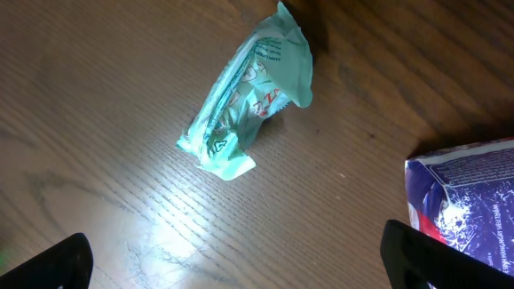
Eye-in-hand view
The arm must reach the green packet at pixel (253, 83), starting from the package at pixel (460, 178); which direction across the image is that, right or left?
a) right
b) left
b
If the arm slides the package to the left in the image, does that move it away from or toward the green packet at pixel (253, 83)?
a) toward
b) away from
a
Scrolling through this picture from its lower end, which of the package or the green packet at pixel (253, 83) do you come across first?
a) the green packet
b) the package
b
